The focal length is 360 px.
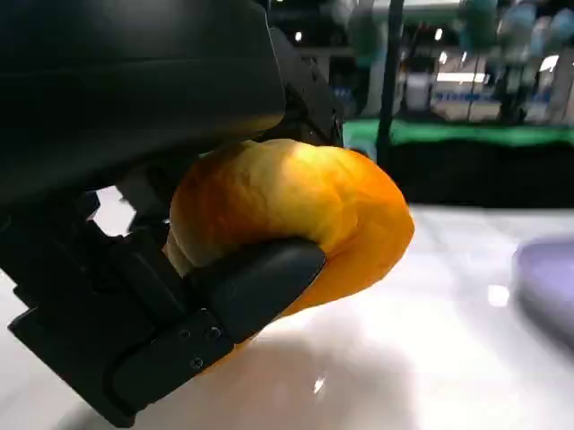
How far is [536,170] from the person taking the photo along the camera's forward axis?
2.046 feet
